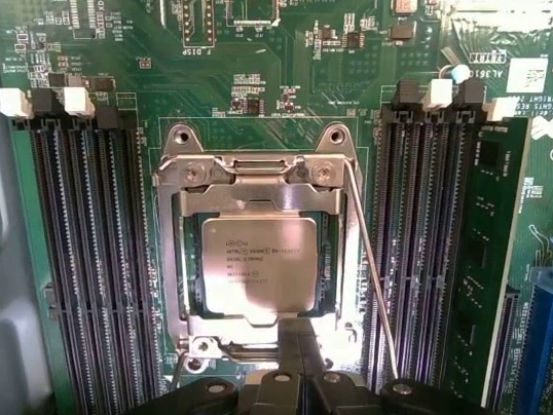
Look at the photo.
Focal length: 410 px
Relative to the camera, the green motherboard at <298, 64> sits at a depth of 14 centimetres.
The estimated depth of the point at <216, 53> from the camera is 14 centimetres.
The distance between the lens and the point at <139, 204> is 15 centimetres.
